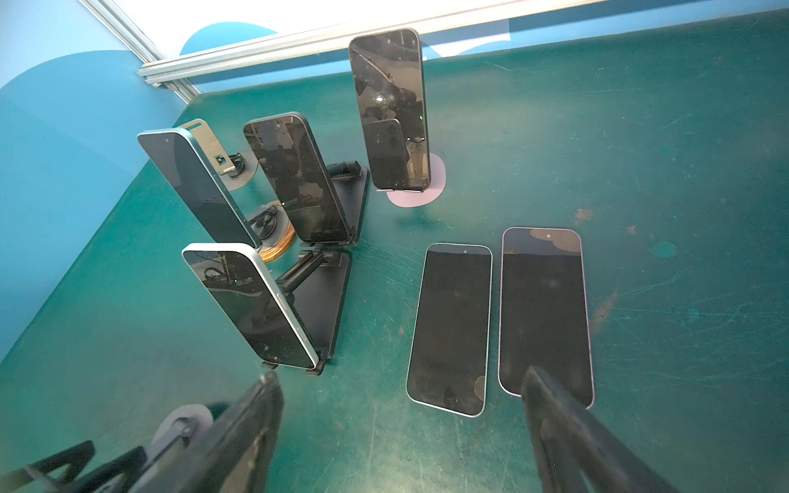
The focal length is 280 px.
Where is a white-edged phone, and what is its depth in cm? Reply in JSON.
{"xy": [228, 268], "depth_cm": 21.5}
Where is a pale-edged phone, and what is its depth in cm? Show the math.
Location: (448, 365)
Edges: (414, 327), (488, 332)
Span in pixels = √((488 - 414)² + (332 - 327)²) = 74 px
Physical span ≈ 7.1 cm
Depth = focal length × physical span / span in pixels = 280 × 7.1 / 74 = 26.9 cm
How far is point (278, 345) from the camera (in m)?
0.264
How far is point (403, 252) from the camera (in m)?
0.330
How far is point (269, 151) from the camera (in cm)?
28.1
